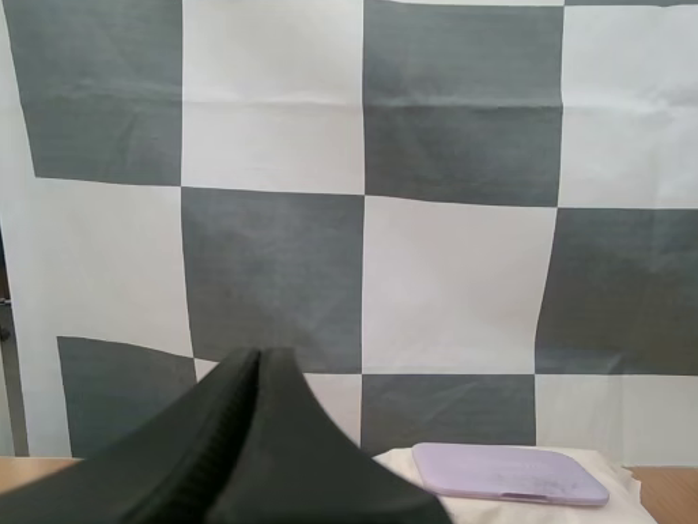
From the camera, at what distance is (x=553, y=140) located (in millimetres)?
421

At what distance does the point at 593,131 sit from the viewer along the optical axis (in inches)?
16.52

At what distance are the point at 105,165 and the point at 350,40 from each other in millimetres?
227

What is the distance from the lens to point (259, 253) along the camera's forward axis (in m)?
0.45

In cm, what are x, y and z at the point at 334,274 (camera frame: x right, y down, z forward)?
(-1.3, 1.1, 45.8)

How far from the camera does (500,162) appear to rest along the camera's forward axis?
0.42 meters

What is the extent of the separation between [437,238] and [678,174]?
0.19 metres

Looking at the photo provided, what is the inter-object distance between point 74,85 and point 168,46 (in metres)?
0.09

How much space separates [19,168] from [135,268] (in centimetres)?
13.0

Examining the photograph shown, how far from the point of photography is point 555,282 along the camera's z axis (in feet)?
1.47

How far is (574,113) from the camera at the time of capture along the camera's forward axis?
418 mm

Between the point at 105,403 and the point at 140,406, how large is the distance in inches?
1.34

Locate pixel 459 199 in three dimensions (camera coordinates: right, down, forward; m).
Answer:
(0.090, -0.051, 0.436)

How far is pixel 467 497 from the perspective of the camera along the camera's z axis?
0.972 ft

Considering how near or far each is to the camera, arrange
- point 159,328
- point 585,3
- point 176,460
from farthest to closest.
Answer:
point 159,328
point 585,3
point 176,460

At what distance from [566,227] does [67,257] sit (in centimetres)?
42.7

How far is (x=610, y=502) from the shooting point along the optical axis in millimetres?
307

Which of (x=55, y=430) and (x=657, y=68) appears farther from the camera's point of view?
(x=55, y=430)

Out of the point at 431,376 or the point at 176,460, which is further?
the point at 431,376

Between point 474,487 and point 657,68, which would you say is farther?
point 657,68

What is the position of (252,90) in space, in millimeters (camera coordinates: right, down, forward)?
(-79, -140, 432)

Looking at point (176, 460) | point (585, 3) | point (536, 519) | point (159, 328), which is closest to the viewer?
point (176, 460)

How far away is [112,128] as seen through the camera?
436 mm
